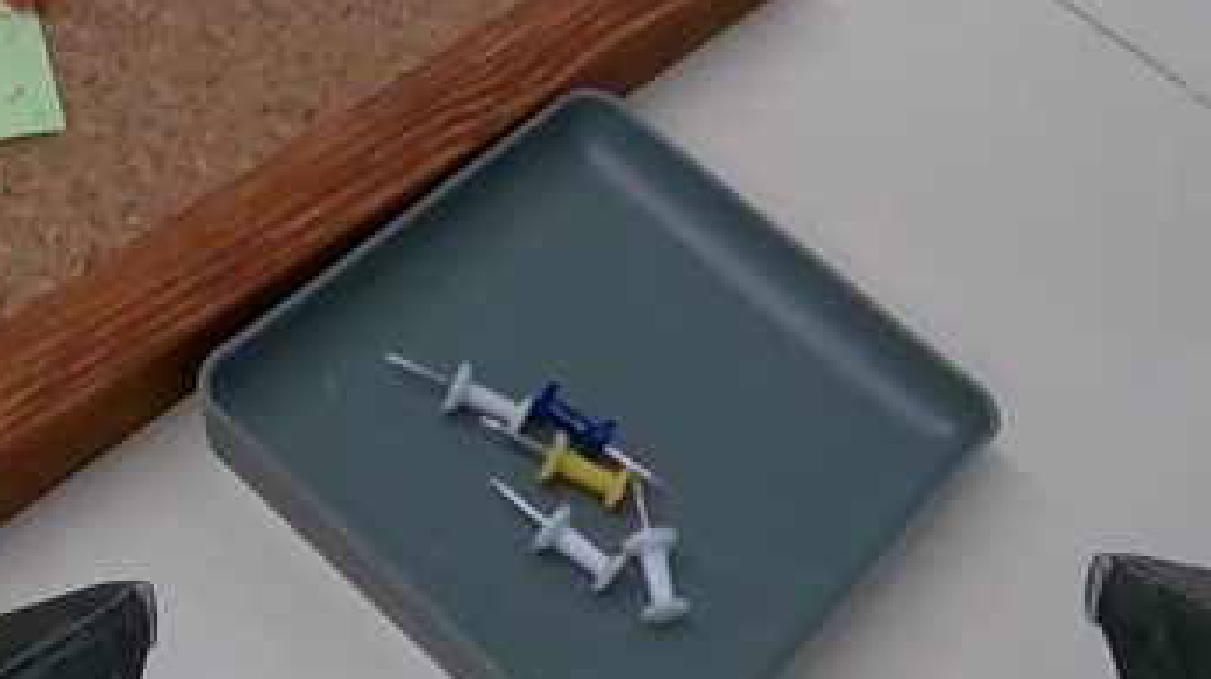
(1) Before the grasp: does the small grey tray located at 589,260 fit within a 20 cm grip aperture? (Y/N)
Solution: Y
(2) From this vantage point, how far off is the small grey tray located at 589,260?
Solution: 23.0 cm from the camera.
